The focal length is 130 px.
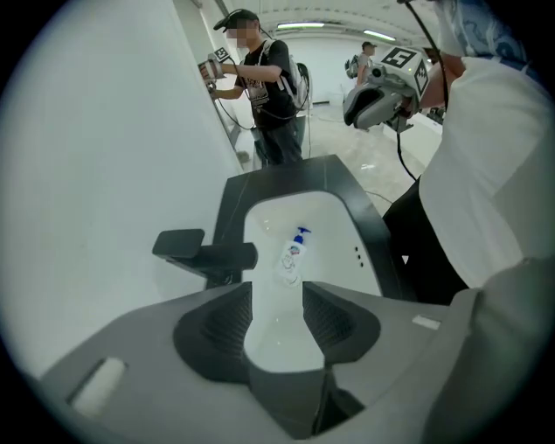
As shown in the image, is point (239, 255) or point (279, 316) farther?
point (279, 316)

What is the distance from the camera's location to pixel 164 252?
0.15 metres

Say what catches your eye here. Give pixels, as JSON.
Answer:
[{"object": "clear bottle", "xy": [294, 254]}]

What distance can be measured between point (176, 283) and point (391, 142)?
10.502 feet

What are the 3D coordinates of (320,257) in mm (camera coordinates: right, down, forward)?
(137, 114, 404)

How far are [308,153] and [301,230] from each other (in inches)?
68.90

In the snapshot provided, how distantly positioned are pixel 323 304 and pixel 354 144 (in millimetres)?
2522

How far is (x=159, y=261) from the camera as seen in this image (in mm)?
182

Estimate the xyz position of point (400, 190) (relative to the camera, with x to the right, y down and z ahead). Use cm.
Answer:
(147.1, -36.9, 120.6)

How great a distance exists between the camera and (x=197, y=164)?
1.153 feet

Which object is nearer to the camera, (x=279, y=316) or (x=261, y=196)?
(x=279, y=316)

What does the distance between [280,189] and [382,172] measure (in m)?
1.77

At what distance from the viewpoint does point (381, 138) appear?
185.7 centimetres

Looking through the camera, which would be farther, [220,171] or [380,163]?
[380,163]

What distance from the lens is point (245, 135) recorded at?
1.58m

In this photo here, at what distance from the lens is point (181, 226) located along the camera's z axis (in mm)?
254

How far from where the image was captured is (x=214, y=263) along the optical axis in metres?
0.19

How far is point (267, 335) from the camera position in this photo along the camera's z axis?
0.802 ft
